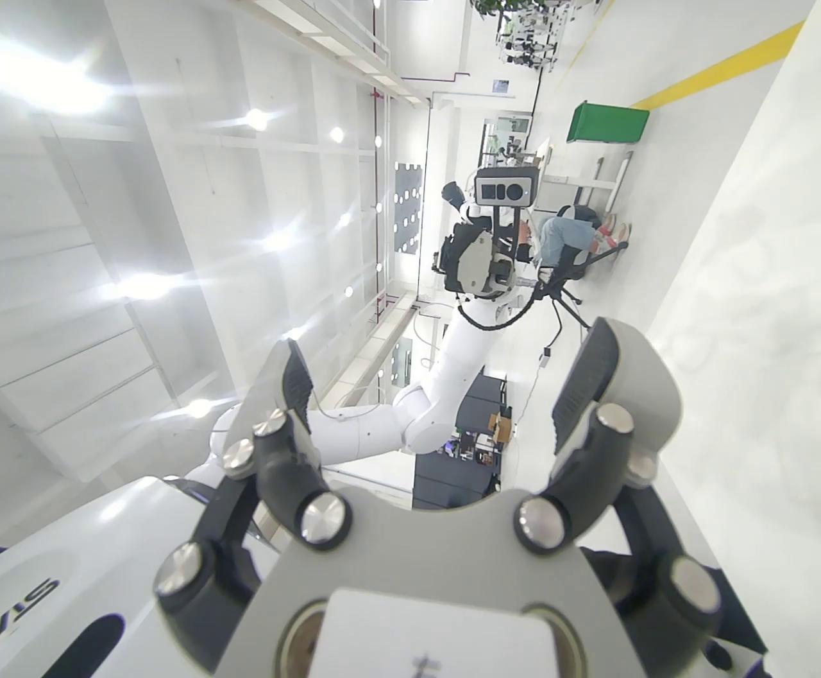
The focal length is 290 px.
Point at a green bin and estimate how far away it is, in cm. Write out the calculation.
Position in the image: (594, 123)
Opposite edges: (572, 120), (642, 131)
Size in pixels = sqrt((642 - 572)^2 + (131 - 120)^2) = 71 px
Physical size ≈ 49.0 cm
Distance from the camera = focal length * physical size / size in pixels = 290 * 49.0 / 71 = 200.1 cm
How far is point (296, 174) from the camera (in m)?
5.474
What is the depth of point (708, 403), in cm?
30.7
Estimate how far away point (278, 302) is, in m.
5.625
